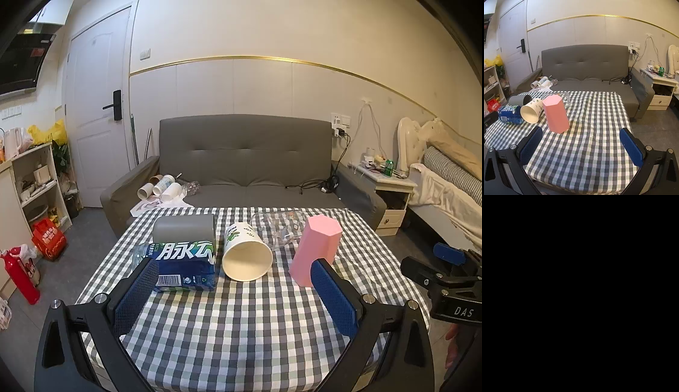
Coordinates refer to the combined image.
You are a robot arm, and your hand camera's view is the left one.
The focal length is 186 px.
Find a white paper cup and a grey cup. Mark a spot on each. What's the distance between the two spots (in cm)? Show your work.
White paper cup: at (245, 255), depth ≈ 27.7 cm
Grey cup: at (183, 227), depth ≈ 28.2 cm
Difference in the image plane ≈ 10.5 cm
Depth difference = 28.2 - 27.7 = 0.5 cm
Straight-line distance = √(difference in the image plane² + depth difference²) = √(10.5² + 0.5²) = 10.5 cm
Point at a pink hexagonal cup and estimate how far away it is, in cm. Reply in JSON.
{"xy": [316, 246], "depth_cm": 22.2}
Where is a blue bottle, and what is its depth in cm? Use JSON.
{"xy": [180, 264], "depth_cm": 21.6}
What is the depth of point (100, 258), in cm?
98.2
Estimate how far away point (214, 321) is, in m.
0.203
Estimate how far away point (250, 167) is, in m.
1.149
